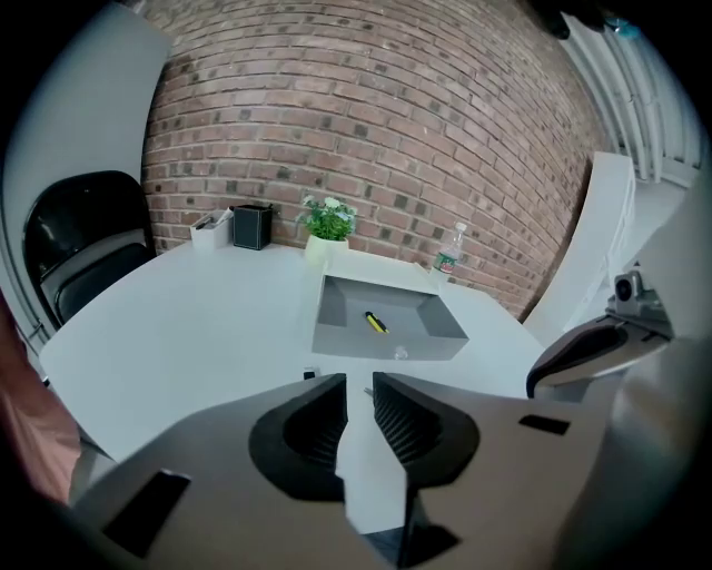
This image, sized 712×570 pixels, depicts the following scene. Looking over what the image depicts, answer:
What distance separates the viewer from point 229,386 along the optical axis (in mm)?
140

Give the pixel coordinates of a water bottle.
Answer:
[448, 251]

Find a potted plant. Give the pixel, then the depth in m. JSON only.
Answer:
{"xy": [328, 219], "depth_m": 0.406}

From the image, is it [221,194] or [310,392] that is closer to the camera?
[310,392]

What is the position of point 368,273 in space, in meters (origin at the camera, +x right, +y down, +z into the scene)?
(0.018, -0.029, 0.311)

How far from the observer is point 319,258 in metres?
0.437

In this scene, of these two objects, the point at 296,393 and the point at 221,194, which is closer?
the point at 296,393

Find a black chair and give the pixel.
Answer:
(78,245)

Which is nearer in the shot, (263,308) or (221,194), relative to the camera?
(263,308)

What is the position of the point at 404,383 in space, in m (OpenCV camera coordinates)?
(0.024, 0.051, 0.082)

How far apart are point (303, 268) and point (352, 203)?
264 mm

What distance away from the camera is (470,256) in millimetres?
640

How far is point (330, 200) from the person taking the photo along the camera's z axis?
0.365 metres

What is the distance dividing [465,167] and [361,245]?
47.4 centimetres

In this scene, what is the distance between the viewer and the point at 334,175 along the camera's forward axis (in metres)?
0.450

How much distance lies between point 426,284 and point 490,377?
22.7 cm

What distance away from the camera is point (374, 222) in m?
0.537

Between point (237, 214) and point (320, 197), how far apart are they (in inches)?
9.88

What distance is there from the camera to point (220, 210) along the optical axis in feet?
1.411

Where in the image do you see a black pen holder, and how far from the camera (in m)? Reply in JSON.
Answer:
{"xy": [253, 226], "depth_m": 0.408}

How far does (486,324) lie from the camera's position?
1.384ft
